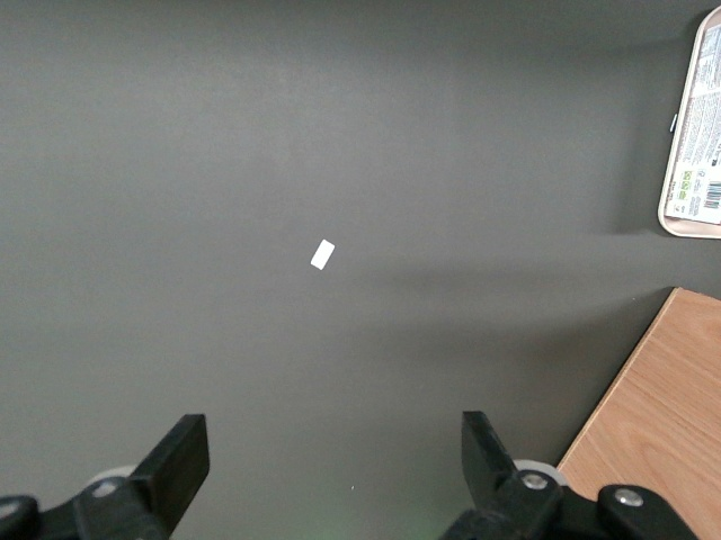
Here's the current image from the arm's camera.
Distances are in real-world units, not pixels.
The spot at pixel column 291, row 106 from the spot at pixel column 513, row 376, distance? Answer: 46.6cm.
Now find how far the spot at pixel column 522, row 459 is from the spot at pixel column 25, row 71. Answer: 83.4cm.
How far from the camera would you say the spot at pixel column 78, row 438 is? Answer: 63.5cm.
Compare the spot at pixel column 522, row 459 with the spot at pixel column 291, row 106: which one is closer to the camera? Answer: The spot at pixel column 291, row 106.
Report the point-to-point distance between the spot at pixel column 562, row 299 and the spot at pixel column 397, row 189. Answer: 26.7cm.
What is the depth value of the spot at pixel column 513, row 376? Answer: 61.7cm.
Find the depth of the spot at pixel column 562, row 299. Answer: 58.3cm.
